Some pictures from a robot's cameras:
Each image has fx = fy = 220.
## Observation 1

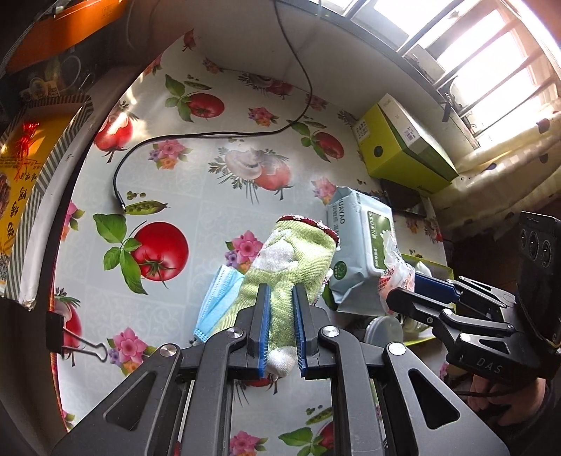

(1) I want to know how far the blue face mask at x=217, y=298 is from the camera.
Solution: Somewhere near 8.1 in.
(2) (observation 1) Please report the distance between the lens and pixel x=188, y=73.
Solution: 11.5 in.
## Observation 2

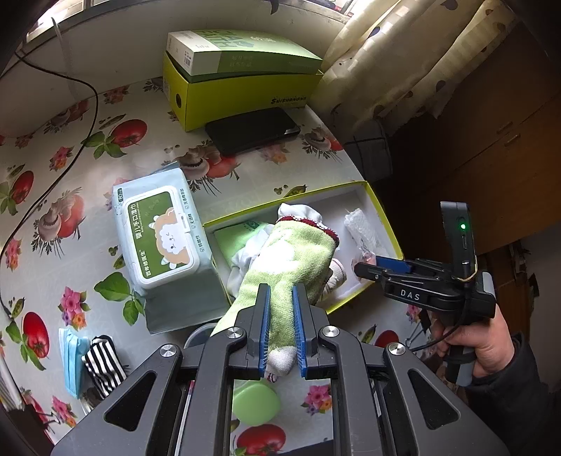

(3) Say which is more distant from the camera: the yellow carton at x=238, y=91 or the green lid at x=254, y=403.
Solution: Probably the yellow carton.
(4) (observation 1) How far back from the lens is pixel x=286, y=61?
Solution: The depth is 13.6 in.
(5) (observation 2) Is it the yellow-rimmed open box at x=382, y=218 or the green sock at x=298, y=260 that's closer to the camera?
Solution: The green sock is closest.
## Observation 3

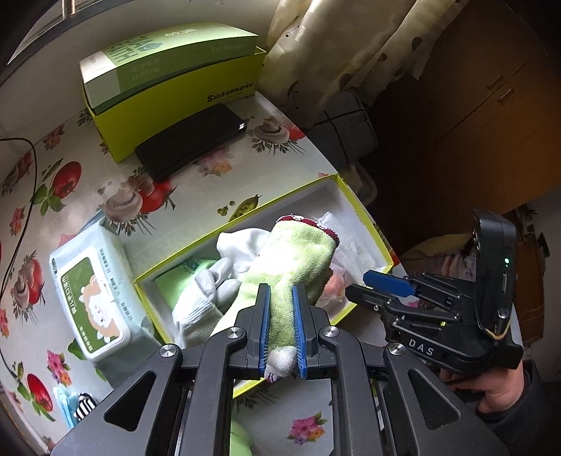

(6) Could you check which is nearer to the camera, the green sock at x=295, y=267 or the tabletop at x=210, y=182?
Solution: The green sock is nearer.
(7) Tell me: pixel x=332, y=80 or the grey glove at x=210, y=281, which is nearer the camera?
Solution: The grey glove at x=210, y=281 is in front.
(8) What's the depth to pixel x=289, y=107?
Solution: 16.3 in from the camera.
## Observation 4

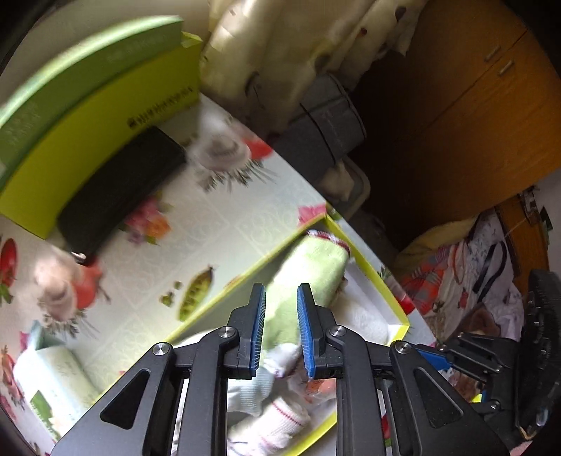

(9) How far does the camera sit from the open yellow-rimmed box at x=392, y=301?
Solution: The depth is 7.4 in.
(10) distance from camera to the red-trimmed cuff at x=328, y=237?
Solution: The camera is 6.7 in from the red-trimmed cuff at x=328, y=237.
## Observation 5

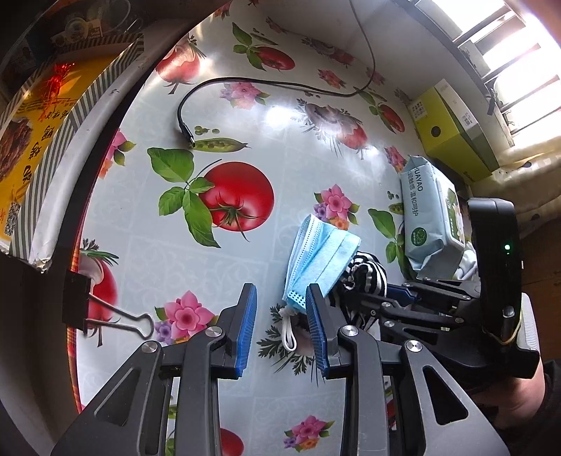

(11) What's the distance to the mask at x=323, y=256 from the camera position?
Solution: I'd say 6.9 in.
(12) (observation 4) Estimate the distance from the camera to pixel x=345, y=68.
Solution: Approximately 19.8 in.
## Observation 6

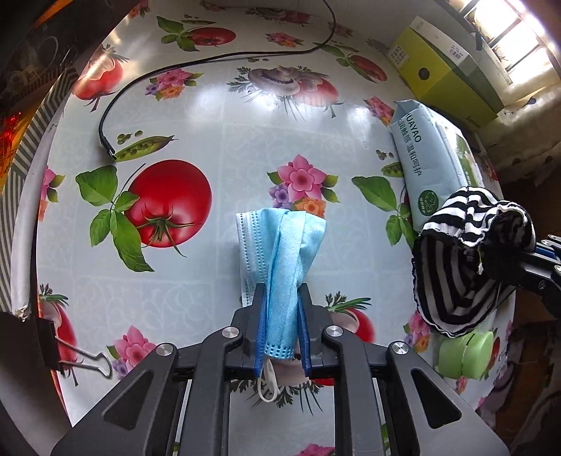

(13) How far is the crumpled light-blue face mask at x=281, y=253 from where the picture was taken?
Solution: 4.5 in.
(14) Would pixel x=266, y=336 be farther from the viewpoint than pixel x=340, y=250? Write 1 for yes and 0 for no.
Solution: 0
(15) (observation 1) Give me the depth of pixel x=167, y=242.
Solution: That's 8.7 in.
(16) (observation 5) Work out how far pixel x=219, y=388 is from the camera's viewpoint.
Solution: The depth is 5.8 in.
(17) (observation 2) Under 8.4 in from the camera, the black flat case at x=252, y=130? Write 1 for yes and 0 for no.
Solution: 0
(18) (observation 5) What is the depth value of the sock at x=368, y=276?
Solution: Maybe 7.1 in.
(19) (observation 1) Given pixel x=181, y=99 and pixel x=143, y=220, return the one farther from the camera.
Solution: That's pixel x=181, y=99.
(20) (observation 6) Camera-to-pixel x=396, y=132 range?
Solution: It's about 7.7 in away.
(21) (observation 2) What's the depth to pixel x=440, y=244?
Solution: That's 33.2 in.
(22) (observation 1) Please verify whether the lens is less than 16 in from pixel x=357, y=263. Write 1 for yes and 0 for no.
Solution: 1
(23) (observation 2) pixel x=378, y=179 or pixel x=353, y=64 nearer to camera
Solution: Pixel x=353, y=64, by the look of it.
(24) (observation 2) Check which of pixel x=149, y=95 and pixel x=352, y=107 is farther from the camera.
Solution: pixel x=352, y=107
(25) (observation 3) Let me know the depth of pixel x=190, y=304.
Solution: About 6.4 in from the camera.
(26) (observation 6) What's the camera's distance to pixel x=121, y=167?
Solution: Close to 5.3 in.
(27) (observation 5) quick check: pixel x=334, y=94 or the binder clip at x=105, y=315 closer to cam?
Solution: It looks like the binder clip at x=105, y=315 is nearer.
